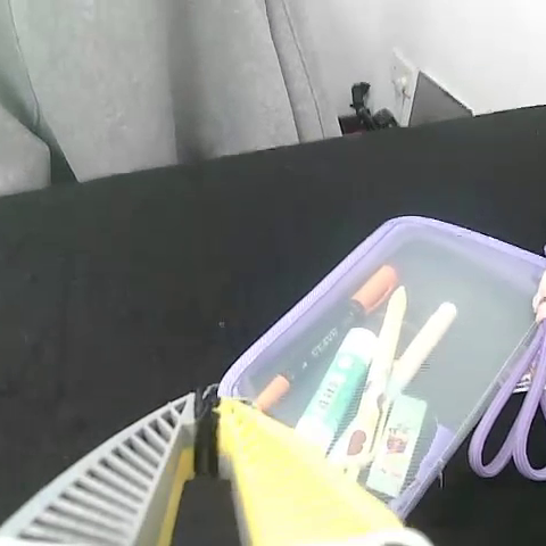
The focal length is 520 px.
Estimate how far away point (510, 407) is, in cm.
27.9
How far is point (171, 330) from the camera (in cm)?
33.7
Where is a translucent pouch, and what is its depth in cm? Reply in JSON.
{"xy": [389, 361], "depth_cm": 30.6}
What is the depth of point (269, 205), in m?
0.410
